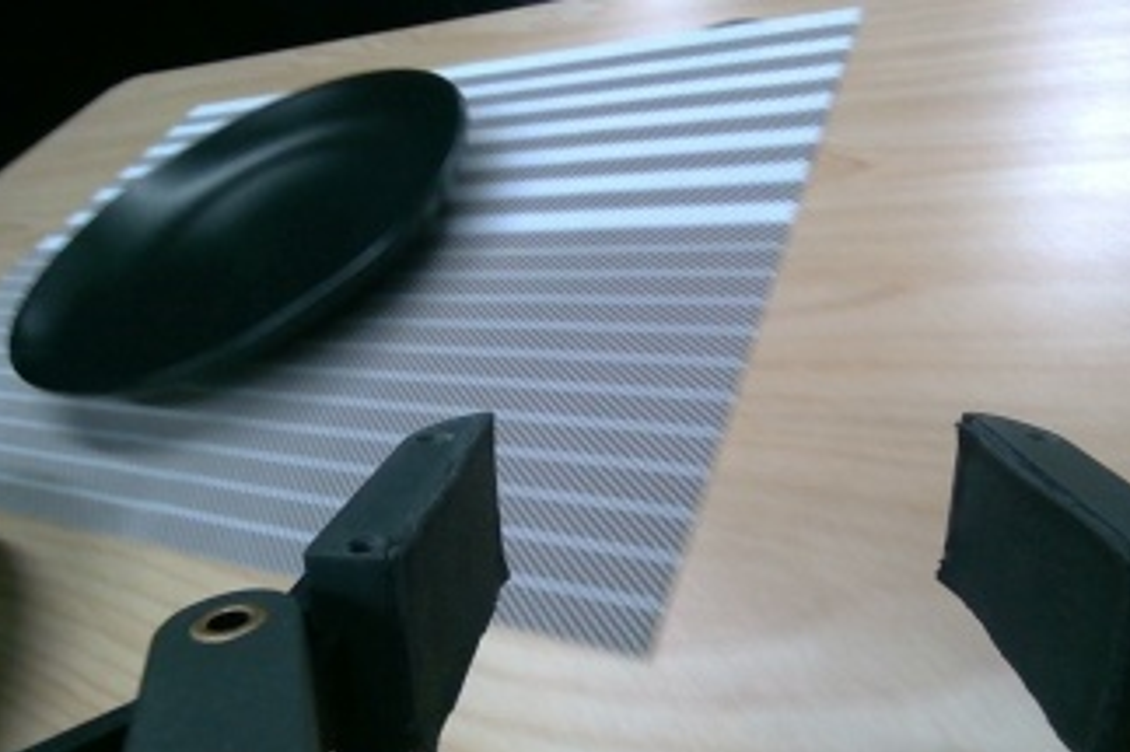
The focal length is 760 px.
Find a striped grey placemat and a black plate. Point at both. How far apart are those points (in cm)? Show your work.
Striped grey placemat: at (624, 264), depth ≈ 26.7 cm
Black plate: at (239, 225), depth ≈ 36.8 cm
Gap across the image ≈ 19.6 cm
Depth gap = 36.8 - 26.7 = 10.1 cm
Total distance = √(gap across the image² + depth gap²) = √(19.6² + 10.1²) = 22.0 cm
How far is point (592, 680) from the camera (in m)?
0.173
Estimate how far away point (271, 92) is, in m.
0.499
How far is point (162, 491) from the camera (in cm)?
26.4
